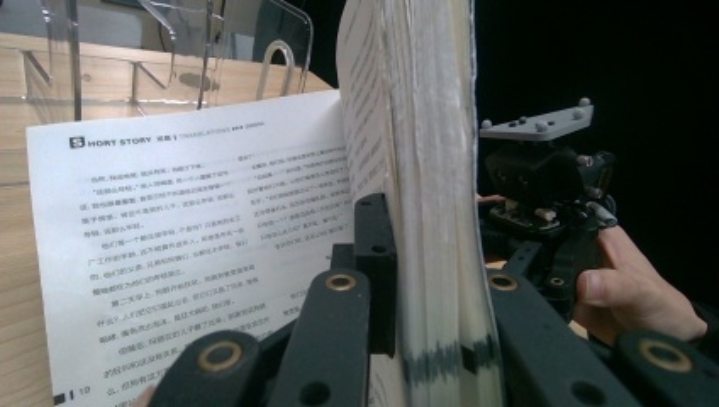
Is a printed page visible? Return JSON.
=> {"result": true}
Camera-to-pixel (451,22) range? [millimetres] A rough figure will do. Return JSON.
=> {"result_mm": 70}
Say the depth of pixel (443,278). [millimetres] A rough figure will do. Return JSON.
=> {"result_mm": 67}
